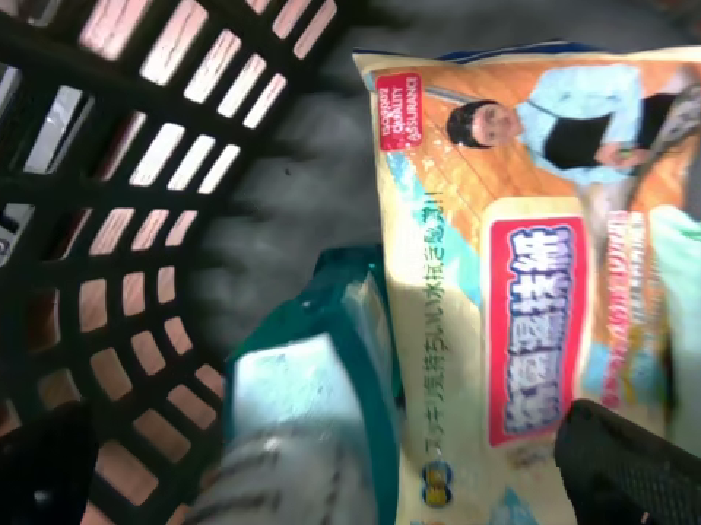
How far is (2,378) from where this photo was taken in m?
0.136

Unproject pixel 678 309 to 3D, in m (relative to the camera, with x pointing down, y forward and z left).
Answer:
(0.018, 0.191, -0.126)

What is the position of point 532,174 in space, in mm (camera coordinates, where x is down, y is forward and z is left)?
(-32, 174, -65)

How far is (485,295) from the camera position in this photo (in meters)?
0.172

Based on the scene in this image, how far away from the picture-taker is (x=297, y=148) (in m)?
0.221

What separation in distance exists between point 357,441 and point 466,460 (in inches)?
3.96

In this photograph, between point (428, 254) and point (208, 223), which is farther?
point (208, 223)

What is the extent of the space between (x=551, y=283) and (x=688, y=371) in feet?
0.227

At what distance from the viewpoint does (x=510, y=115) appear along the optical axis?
16.8 centimetres

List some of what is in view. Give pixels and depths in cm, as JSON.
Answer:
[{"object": "basket", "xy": [21, 219], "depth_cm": 12.5}]

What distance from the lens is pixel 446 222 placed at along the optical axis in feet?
0.555

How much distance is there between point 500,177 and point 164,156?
0.118 m

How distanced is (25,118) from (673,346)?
9.13 inches

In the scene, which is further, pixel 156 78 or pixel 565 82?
pixel 565 82

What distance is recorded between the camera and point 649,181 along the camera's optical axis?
0.190m

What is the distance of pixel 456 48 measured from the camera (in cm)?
20.7

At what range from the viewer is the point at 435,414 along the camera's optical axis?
0.176 m
